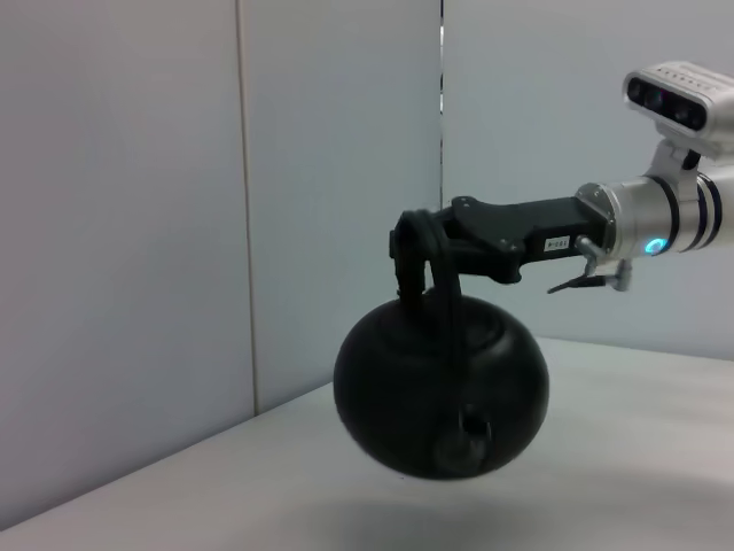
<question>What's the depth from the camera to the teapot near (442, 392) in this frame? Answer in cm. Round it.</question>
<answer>It's about 38 centimetres away.</answer>
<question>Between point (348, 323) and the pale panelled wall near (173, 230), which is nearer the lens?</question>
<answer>The pale panelled wall near (173, 230) sits closer.</answer>
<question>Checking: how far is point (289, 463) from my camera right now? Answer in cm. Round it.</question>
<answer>Roughly 56 centimetres.</answer>
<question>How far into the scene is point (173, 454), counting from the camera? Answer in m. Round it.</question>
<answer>It's about 0.59 metres away.</answer>
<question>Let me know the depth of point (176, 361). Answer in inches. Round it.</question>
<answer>That's 23 inches.</answer>
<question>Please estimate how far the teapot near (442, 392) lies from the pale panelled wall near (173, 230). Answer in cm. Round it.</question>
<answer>~29 centimetres</answer>
